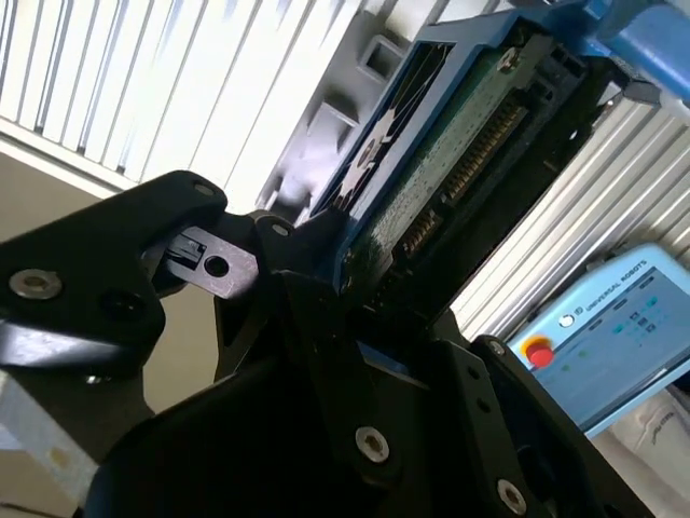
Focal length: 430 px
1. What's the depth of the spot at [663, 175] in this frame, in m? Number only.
0.454
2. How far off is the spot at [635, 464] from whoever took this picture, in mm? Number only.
914
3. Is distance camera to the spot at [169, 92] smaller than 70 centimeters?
Yes.
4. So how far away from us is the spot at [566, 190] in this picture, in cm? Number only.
46.0
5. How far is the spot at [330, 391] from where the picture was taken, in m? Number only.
0.068
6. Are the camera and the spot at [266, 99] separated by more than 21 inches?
No.
